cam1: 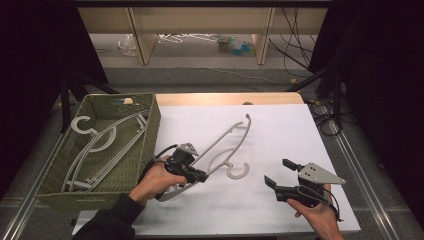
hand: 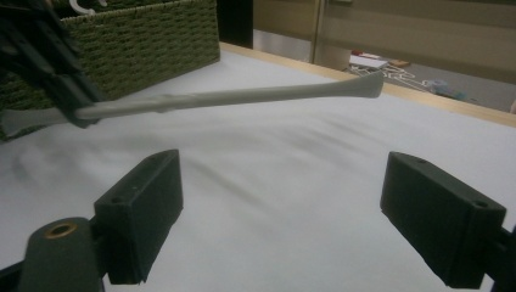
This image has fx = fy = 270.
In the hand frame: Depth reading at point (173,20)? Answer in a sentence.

Along the camera's viewing axis, point (173,20) is 429 millimeters out.

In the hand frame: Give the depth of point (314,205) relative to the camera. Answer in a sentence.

The camera's distance to point (314,205) comes out to 239 millimeters.

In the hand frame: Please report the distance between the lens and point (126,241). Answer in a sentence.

The camera is separated from point (126,241) by 67 millimeters.

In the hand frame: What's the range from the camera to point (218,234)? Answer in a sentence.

Point (218,234) has a depth from the camera of 216 millimeters.

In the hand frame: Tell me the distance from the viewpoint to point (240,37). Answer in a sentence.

From the lens, point (240,37) is about 1235 millimeters away.

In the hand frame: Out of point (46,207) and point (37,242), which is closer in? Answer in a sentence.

Between point (46,207) and point (37,242), the lens is nearest to point (37,242).

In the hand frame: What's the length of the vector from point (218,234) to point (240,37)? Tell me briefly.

Straight-line distance, point (218,234) to point (240,37): 1174 millimeters.

